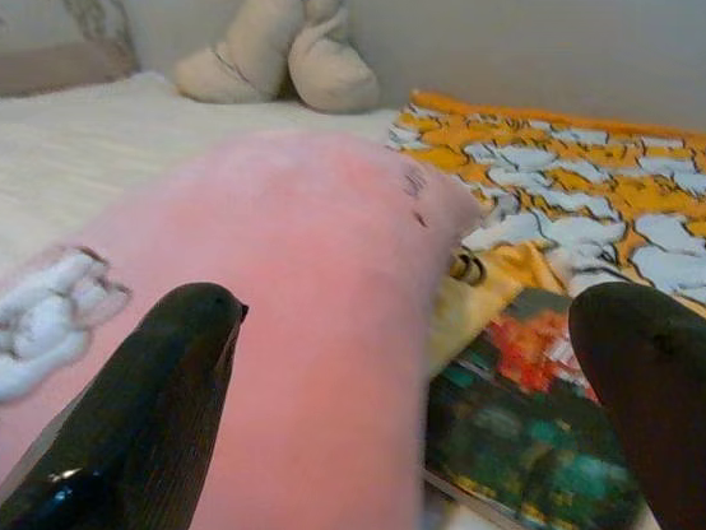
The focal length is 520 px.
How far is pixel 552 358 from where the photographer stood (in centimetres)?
34.8

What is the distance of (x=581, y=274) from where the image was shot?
43.1cm

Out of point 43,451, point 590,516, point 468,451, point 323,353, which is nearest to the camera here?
point 43,451

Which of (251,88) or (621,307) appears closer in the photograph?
(621,307)

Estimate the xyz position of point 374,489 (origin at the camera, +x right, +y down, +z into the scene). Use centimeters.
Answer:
(0.7, 7.8, 18.1)

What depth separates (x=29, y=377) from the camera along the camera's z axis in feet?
0.628

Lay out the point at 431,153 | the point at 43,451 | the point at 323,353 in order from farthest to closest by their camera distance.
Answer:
the point at 431,153 → the point at 323,353 → the point at 43,451

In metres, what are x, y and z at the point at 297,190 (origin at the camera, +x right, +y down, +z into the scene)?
(-0.030, -0.040, 0.284)

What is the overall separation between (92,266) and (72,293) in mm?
18

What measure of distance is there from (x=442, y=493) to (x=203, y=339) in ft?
0.777

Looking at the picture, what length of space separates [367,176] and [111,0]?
52.23 inches

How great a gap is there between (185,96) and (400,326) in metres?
1.106

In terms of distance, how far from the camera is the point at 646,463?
8.0cm

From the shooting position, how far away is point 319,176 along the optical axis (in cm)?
30.0

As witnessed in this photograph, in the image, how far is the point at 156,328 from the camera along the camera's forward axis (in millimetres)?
80

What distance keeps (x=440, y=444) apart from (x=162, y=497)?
0.256m

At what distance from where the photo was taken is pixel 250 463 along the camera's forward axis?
0.554 ft

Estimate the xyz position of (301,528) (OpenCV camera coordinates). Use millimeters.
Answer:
(-16, 82, 162)

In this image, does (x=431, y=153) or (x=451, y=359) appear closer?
(x=451, y=359)

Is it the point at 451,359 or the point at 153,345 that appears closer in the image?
the point at 153,345

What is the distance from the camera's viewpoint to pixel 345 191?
0.291 m

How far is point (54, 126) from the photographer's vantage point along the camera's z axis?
2.980 ft

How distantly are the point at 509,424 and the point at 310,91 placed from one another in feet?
3.172
